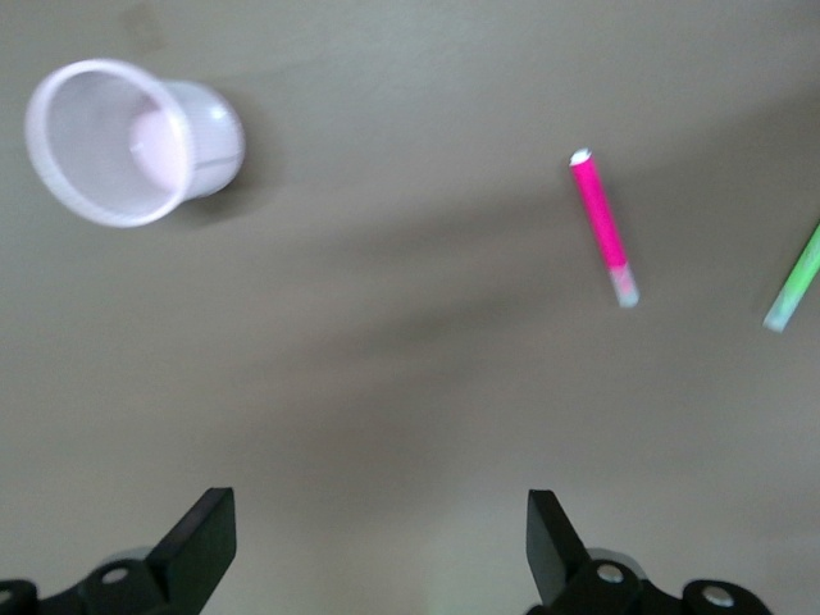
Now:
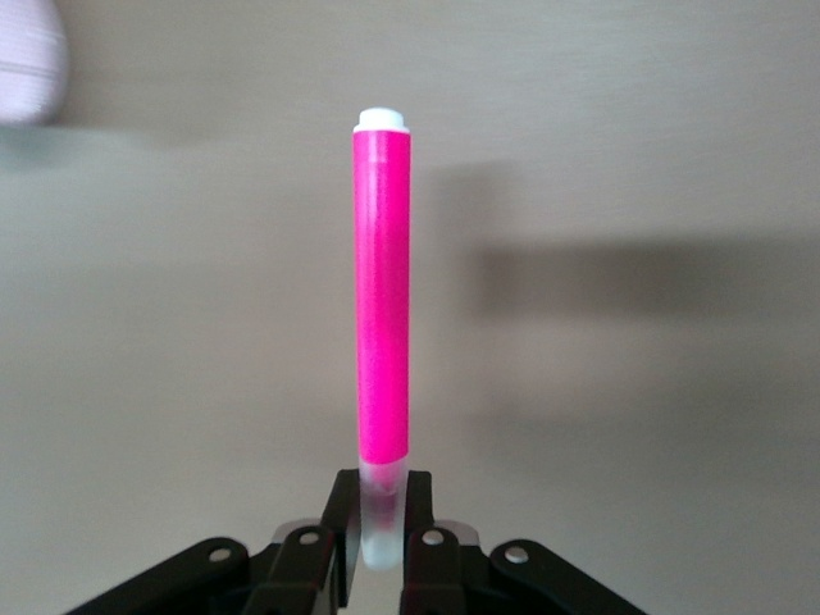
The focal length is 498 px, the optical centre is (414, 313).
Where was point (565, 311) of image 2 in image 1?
[581, 230]
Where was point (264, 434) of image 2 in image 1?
[418, 347]
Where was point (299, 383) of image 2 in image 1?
[439, 308]
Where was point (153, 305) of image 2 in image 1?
[333, 287]
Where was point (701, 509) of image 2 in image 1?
[656, 310]
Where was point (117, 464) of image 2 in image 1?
[306, 405]
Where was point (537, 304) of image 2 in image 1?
[567, 230]
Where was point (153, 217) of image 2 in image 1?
[332, 231]
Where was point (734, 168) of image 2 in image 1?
[644, 150]
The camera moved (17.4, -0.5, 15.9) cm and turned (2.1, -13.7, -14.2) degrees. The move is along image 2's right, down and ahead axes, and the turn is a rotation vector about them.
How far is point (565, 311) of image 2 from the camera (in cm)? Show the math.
In image 1: (581, 230)
Lens distortion: small
With the camera's turn undone = (581, 230) rotated by (-2.1, 13.7, 14.2) degrees = (742, 304)
Parallax in x = 742 - 565 = 177 px
Pixels from centre = 742 - 414 = 328 px
Depth = (focal length * move right - pixels from centre * move ahead) / parallax = (498 * 17.4 - 328 * 15.9) / 177 = (8665.2 - 5215.2) / 177 = 3450 / 177 = 19.5 cm
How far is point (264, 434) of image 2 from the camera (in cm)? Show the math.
In image 1: (418, 347)
Lens distortion: small
With the camera's turn undone = (418, 347) rotated by (-2.1, 13.7, 14.2) degrees = (527, 382)
Parallax in x = 527 - 264 = 263 px
Pixels from centre = 527 - 414 = 113 px
Depth = (focal length * move right - pixels from centre * move ahead) / parallax = (498 * 17.4 - 113 * 15.9) / 263 = (8665.2 - 1796.7) / 263 = 6868.5 / 263 = 26.1 cm
